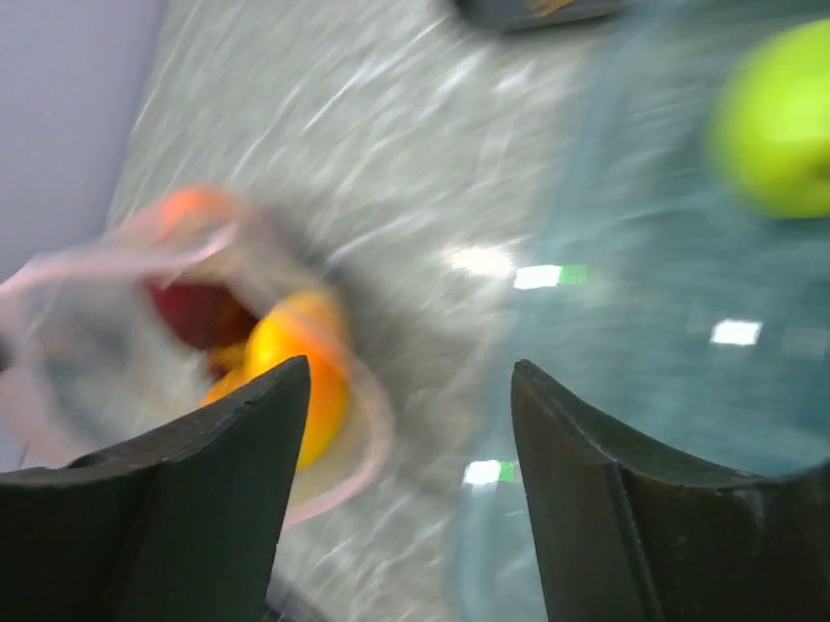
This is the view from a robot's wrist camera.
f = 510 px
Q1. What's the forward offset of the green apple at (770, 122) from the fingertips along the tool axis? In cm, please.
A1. That'd be 11.2 cm.

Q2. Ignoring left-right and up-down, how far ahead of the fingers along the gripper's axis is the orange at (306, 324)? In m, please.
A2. Around 0.118 m forward.

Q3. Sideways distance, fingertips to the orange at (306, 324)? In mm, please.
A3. Looks like 71 mm to the left.

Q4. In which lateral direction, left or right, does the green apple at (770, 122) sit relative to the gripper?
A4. right

